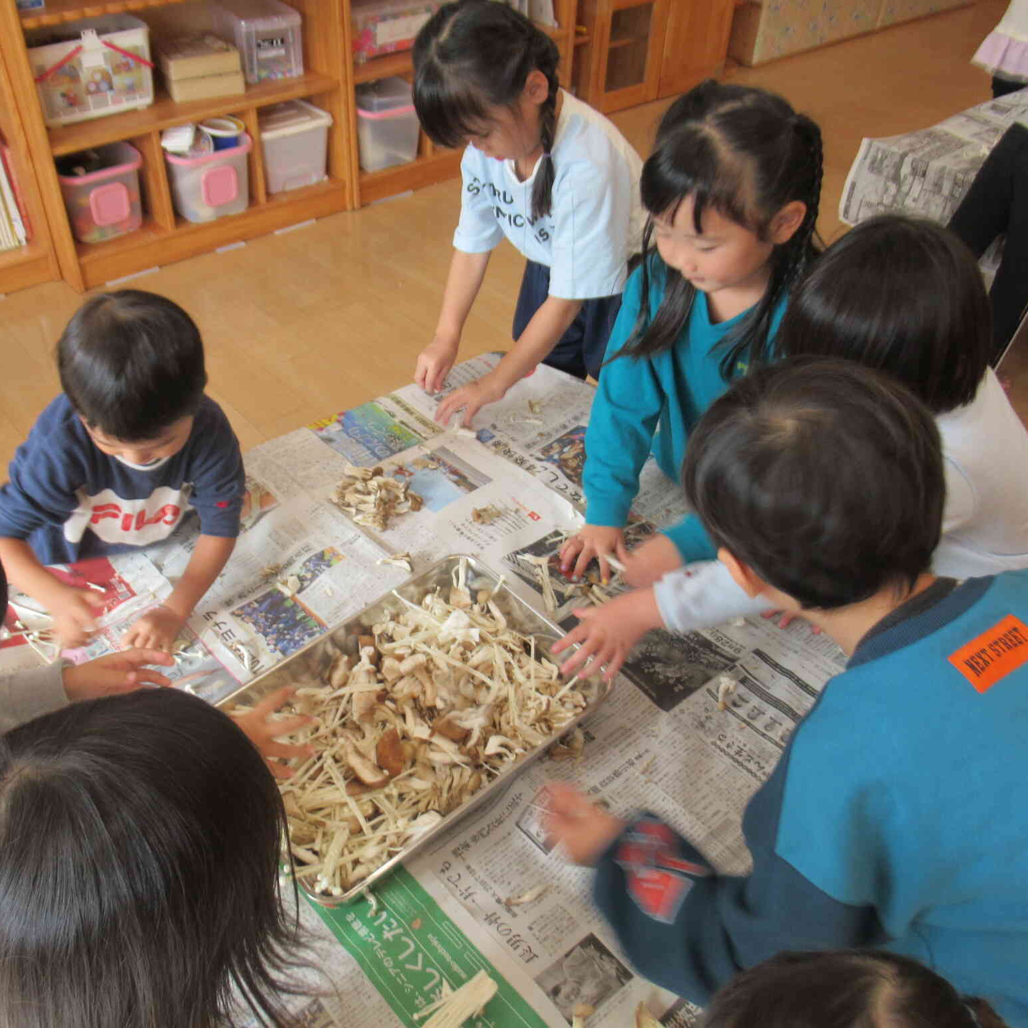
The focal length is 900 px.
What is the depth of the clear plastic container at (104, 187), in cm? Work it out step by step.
Edges: (99, 146), (99, 244)
Physical span ≈ 27.8 cm
Span in pixels = 244 - 146 = 98 px
Distance = focal length · physical span / span in pixels = 900 · 27.8 / 98 = 255.3 cm
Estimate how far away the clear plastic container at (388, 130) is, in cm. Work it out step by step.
Edges: (387, 77), (387, 169)
Physical span ≈ 30.2 cm
Span in pixels = 169 - 77 = 92 px
Distance = focal length · physical span / span in pixels = 900 · 30.2 / 92 = 295.4 cm
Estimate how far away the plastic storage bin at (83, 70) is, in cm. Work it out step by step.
Edges: (35, 82), (151, 57)
Physical span ≈ 32.1 cm
Span in pixels = √((151 - 35)² + (82 - 57)²) = 119 px
Distance = focal length · physical span / span in pixels = 900 · 32.1 / 119 = 242.8 cm
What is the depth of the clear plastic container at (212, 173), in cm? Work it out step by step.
Edges: (247, 134), (184, 221)
Physical span ≈ 31.6 cm
Span in pixels = √((247 - 184)² + (221 - 134)²) = 107 px
Distance = focal length · physical span / span in pixels = 900 · 31.6 / 107 = 265.8 cm
